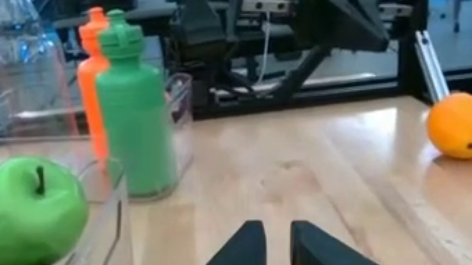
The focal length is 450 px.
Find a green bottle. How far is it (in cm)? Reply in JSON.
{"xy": [132, 106], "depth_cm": 47.6}
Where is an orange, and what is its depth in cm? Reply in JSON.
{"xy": [461, 125], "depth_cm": 51.2}
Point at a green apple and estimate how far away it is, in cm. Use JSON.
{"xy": [25, 211], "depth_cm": 29.3}
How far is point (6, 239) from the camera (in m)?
0.288
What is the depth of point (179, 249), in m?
0.425
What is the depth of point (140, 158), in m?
0.502
